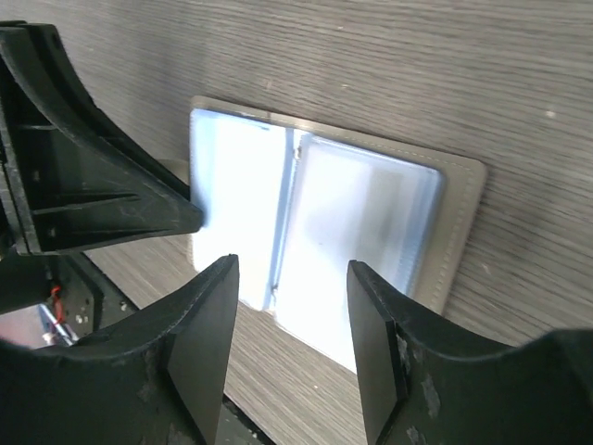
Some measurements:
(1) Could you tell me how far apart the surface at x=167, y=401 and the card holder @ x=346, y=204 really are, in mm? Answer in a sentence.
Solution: The segment joining the surface at x=167, y=401 and the card holder @ x=346, y=204 has a length of 112 mm.
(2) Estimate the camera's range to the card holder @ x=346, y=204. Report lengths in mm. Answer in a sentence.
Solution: The camera sees the card holder @ x=346, y=204 at a depth of 167 mm.
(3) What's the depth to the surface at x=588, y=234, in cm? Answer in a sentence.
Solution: From the viewpoint of this photo, the surface at x=588, y=234 is 12 cm away.
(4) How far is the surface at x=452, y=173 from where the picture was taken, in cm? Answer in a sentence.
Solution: The range from the camera to the surface at x=452, y=173 is 15 cm.
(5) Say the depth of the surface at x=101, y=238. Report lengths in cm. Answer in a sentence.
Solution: Along the camera's viewing axis, the surface at x=101, y=238 is 20 cm out.
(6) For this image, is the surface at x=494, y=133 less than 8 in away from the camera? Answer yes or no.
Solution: Yes
